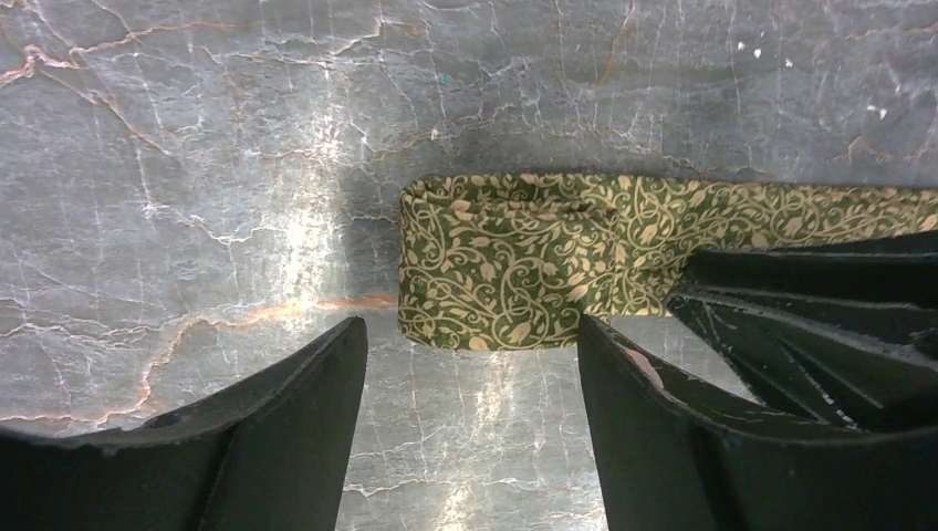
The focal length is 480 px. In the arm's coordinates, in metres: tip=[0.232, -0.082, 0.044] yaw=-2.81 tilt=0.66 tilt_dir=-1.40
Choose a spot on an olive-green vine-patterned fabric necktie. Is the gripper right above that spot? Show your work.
Olive-green vine-patterned fabric necktie: pixel (535, 249)
Where the gripper would land: (470, 326)
Offset right in the image ≈ 0.021 m
Offset up in the image ≈ 0.024 m
Image right, in the arm's axes = (cos(yaw), sin(yaw)) = (cos(-2.81), sin(-2.81)) = (-0.946, -0.326)
Image up, in the arm's axes = (-sin(yaw), cos(yaw)) = (0.326, -0.946)
Move = offset right × image right + offset up × image up = 0.021 × (-0.946, -0.326) + 0.024 × (0.326, -0.946) = (-0.012, -0.030) m
Target = tip + move = (0.232, -0.082) + (-0.012, -0.030) = (0.220, -0.112) m
Length of the move = √((-0.012)² + (-0.030)²) = 0.032 m
Lined up (within 0.02 m)? 0.032 ≥ 0.02, so no
